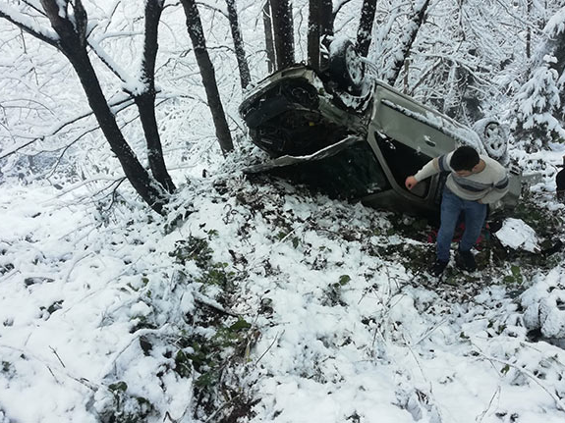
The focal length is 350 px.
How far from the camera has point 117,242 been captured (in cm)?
430

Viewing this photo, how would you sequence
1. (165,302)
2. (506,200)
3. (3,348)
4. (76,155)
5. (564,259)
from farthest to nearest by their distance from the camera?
(76,155) > (506,200) > (564,259) > (165,302) > (3,348)

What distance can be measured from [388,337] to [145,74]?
179 inches

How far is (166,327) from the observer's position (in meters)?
2.39

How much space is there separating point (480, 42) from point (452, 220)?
7466 millimetres

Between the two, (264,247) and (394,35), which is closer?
(264,247)

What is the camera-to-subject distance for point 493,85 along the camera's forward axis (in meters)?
9.50

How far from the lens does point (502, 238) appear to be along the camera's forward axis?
464 centimetres

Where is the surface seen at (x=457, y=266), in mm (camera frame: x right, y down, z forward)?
(2041, 641, 3996)

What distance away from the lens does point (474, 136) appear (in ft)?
14.8

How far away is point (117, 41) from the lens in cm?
938

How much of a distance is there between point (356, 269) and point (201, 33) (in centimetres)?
503

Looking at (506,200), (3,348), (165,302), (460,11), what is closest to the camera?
(3,348)

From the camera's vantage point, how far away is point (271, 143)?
485 centimetres

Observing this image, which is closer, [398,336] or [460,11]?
[398,336]

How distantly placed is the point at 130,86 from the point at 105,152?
16.3 feet

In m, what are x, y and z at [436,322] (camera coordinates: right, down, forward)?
(1.36, 0.97, 3.02)

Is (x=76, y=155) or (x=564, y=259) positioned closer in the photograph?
(x=564, y=259)

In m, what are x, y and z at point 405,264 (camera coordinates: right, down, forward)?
(1.36, 0.59, 3.83)

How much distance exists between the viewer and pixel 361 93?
3.92 meters

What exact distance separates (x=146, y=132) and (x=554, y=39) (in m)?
11.6

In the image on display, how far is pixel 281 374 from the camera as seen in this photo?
233 cm

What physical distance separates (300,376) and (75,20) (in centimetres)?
448
